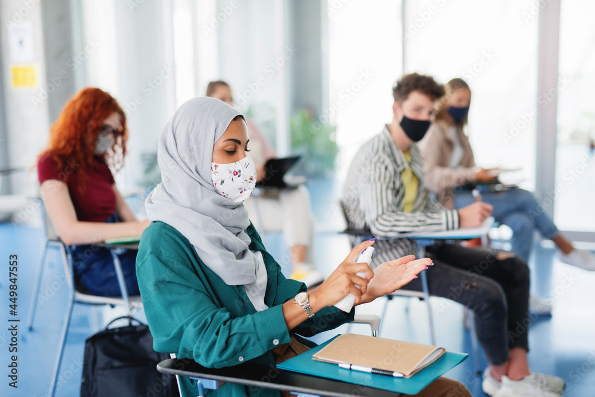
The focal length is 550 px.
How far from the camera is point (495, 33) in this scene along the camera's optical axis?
4.93 meters

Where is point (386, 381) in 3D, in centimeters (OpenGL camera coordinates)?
(18, -36, -108)

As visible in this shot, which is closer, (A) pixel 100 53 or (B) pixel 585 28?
(B) pixel 585 28

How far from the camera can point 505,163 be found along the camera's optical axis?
5.09 meters

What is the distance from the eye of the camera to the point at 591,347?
2844mm

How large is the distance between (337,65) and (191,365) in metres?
4.60

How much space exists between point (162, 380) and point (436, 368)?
2.84 feet

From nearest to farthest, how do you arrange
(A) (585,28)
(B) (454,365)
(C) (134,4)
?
(B) (454,365)
(A) (585,28)
(C) (134,4)

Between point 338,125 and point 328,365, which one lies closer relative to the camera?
point 328,365

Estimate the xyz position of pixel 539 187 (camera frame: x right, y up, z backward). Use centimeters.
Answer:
(220, 10, -497)

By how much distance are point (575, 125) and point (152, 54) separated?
4.14 m

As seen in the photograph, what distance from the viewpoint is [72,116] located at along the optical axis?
99.3 inches

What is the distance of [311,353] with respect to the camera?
1252mm

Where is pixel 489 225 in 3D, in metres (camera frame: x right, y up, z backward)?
(0.85, -0.12, -2.43)

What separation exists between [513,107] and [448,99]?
5.56 ft

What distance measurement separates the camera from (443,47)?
16.7ft

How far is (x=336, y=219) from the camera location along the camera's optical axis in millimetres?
5719

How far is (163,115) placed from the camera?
19.3 ft

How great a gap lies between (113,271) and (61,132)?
2.31 ft

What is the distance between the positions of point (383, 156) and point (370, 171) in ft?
0.36

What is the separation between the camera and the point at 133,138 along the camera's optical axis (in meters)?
5.74

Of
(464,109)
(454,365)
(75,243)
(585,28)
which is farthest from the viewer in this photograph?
(585,28)

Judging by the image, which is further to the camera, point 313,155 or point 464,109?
point 313,155
